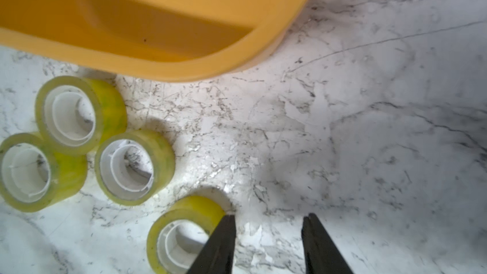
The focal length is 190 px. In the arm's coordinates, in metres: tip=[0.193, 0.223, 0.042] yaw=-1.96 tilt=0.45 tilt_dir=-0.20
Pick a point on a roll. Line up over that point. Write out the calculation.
Roll: at (58, 172)
Spot straight below the gripper: (275, 199)
Offset right in the image ≈ -0.138 m
Offset up in the image ≈ 0.016 m
Image right, in the arm's axes = (cos(yaw), sin(yaw)) = (cos(-1.96), sin(-1.96)) = (-0.379, -0.925)
Image up, in the arm's axes = (-sin(yaw), cos(yaw)) = (0.925, -0.379)
Move = offset right × image right + offset up × image up = -0.138 × (-0.379, -0.925) + 0.016 × (0.925, -0.379) = (0.067, 0.122) m
New position = tip + move = (0.193, 0.223) + (0.067, 0.122) = (0.260, 0.345) m
Distance to move = √(0.067² + 0.122²) = 0.139 m
Lined up already (within 0.02 m)? 0.139 ≥ 0.02, so no
